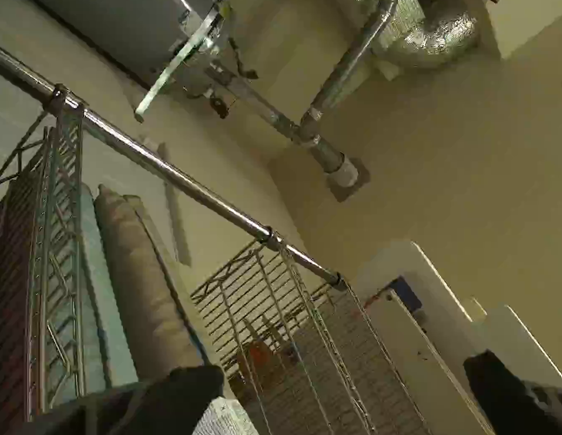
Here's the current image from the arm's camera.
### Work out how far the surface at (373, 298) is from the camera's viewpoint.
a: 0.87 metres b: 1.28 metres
a

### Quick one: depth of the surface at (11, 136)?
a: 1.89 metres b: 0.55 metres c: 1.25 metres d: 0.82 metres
c

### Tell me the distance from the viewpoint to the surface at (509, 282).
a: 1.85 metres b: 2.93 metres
a

